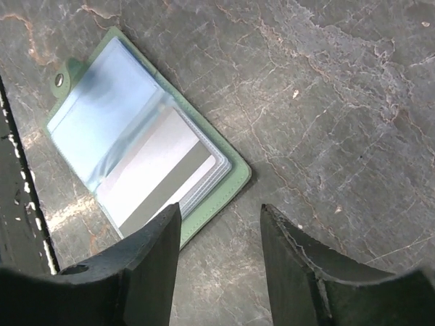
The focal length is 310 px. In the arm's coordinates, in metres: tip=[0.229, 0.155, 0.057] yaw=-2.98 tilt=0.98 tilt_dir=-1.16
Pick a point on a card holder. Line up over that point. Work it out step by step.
Card holder: pixel (98, 120)
Where the gripper would land: (248, 204)
Offset right in the image: about -0.112 m
Offset up in the image: about 0.062 m
Image right, in the arm's axes = (cos(yaw), sin(yaw)) = (cos(-2.98), sin(-2.98)) = (-0.987, -0.161)
Image up, in the arm's axes = (-sin(yaw), cos(yaw)) = (0.161, -0.987)
Move = offset right * image right + offset up * image up = -0.112 * (-0.987, -0.161) + 0.062 * (0.161, -0.987) = (0.121, -0.043) m
Goal = tip + move = (0.229, 0.155) + (0.121, -0.043) = (0.350, 0.112) m
Distance to move = sqrt(0.121^2 + (-0.043)^2) = 0.128 m
Lined up to begin with (within 0.02 m)? 0.128 >= 0.02, so no
